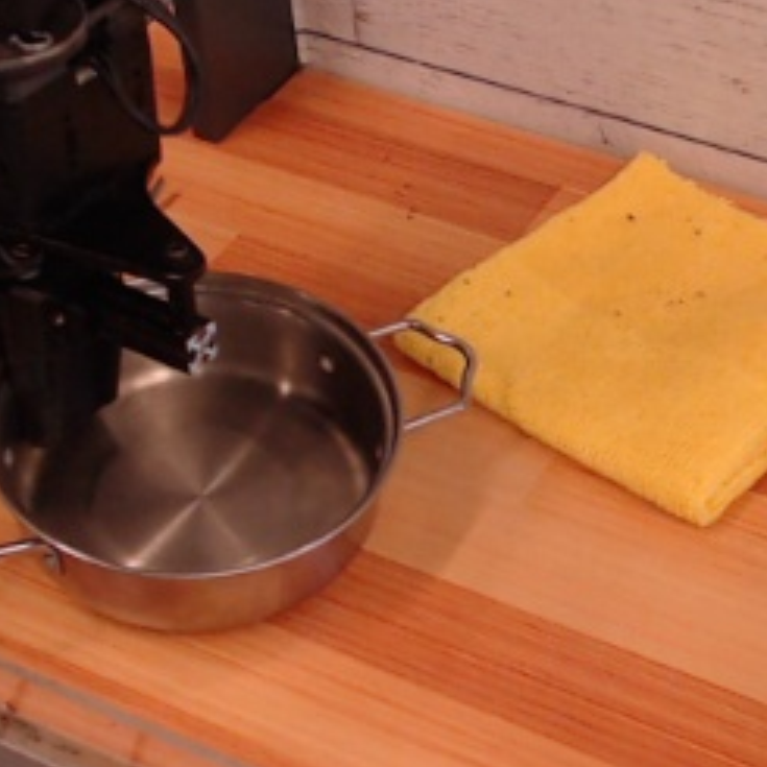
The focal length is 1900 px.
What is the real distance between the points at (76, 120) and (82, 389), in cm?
7.5
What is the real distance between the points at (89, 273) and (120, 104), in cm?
4.0
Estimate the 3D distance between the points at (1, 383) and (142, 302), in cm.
5.4
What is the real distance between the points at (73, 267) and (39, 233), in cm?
1.3
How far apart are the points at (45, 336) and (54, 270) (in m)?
0.015
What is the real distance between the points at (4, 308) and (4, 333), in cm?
0.7
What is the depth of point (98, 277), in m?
0.446
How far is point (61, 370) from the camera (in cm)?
44.9
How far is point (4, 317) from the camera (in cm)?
46.9
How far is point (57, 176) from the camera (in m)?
0.428
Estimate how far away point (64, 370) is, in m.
0.449
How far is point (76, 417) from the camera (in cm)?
47.5
